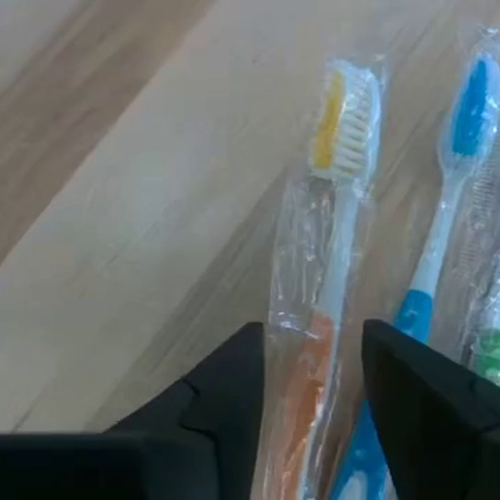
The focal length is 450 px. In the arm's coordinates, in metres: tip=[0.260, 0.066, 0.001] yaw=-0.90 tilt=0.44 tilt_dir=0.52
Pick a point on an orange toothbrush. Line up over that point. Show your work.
Orange toothbrush: at (338, 264)
Going straight down, the gripper lands at: (311, 328)
Error right in the image ≈ 0.007 m
Error up in the image ≈ 0.017 m
Image right, in the arm's axes = (cos(yaw), sin(yaw)) = (cos(-0.90), sin(-0.90)) = (0.622, -0.783)
Image up, in the arm's axes = (-sin(yaw), cos(yaw)) = (0.783, 0.622)
Move = error right * image right + error up * image up = 0.007 * (0.622, -0.783) + 0.017 * (0.783, 0.622) = (0.018, 0.005) m
Goal = tip + move = (0.260, 0.066) + (0.018, 0.005) = (0.278, 0.071) m
Length of the move = sqrt(0.018^2 + 0.005^2) = 0.019 m
Lined up already (within 0.02 m)? 0.019 < 0.02, so yes
